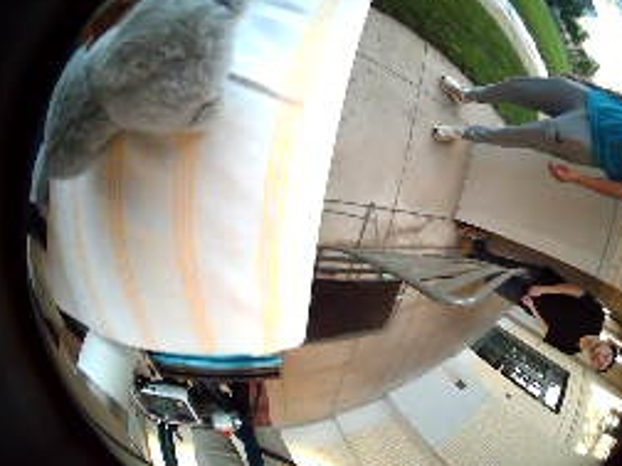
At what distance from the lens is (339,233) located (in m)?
1.01

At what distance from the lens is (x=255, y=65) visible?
95 mm

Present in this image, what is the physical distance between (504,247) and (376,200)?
107.4 centimetres

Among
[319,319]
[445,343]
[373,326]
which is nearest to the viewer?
[319,319]

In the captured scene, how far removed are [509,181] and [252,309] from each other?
1.52 m

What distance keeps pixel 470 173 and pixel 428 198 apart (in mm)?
480

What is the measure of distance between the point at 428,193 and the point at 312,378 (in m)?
1.80

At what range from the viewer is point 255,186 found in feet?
0.41

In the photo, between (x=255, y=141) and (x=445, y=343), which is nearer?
(x=255, y=141)

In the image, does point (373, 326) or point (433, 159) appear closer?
point (373, 326)

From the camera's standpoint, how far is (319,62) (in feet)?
0.33

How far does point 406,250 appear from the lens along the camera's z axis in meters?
1.18

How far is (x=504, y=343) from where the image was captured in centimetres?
241.8

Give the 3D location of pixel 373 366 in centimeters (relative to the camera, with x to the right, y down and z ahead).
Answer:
(56.4, 140.7, 162.7)

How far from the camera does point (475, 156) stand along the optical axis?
0.98 m

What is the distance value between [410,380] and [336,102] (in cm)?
362.7

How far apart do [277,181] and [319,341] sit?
62.7cm

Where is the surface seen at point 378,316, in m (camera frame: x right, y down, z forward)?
(0.238, 0.320, 0.635)

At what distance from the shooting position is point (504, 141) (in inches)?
22.51

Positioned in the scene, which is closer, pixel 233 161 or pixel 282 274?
pixel 233 161

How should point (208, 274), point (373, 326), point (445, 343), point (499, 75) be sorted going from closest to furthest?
point (208, 274) < point (373, 326) < point (499, 75) < point (445, 343)

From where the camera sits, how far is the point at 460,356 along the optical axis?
246.8 cm

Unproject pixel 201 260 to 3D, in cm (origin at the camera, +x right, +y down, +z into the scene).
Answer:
(-8.2, 2.1, 13.2)
